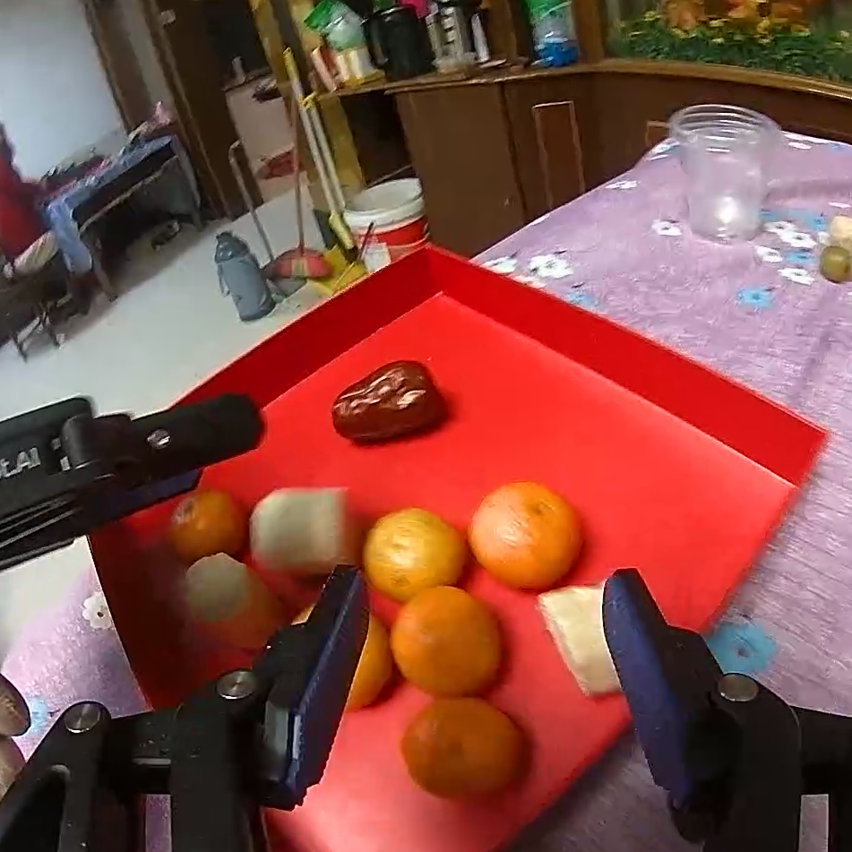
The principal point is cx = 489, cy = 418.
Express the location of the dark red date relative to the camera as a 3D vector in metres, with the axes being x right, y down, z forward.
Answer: -0.039, -0.015, 0.230
